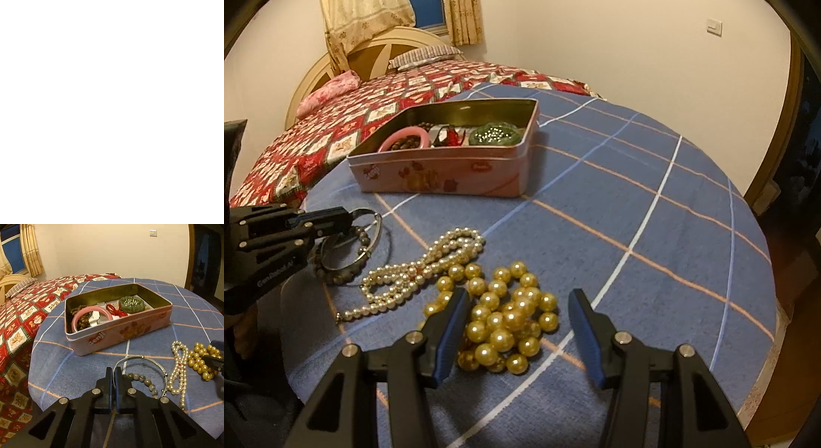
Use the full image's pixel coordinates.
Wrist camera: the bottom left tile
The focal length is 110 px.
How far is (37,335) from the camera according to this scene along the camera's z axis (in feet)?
0.678

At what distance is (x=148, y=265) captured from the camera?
108.1 centimetres

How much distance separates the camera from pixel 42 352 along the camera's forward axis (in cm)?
16.4

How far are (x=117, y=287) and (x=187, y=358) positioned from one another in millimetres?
237

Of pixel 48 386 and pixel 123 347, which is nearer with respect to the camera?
pixel 48 386

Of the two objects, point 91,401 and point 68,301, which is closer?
point 91,401

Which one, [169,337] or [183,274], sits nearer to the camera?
[169,337]

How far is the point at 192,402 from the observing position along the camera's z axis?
8.7cm

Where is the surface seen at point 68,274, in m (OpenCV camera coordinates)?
(-0.924, -1.315, 1.855)

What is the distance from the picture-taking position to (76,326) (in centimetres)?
19.0

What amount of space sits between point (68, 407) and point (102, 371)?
0.281 feet

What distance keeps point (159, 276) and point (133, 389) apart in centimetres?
144.4

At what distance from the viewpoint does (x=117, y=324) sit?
0.154 meters

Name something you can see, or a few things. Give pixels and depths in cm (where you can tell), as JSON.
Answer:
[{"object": "silver bangle", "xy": [143, 358]}, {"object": "white pearl necklace", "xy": [179, 367]}, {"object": "gold bead necklace", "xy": [199, 358]}, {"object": "pink tin box", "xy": [119, 334], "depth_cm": 16.7}, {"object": "dark doorway", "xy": [214, 267]}, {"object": "red patterned quilt", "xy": [7, 327]}]

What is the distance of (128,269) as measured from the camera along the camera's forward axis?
126.1 centimetres

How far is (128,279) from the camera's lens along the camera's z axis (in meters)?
0.433

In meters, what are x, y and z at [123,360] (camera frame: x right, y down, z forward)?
(0.017, 0.035, 0.150)
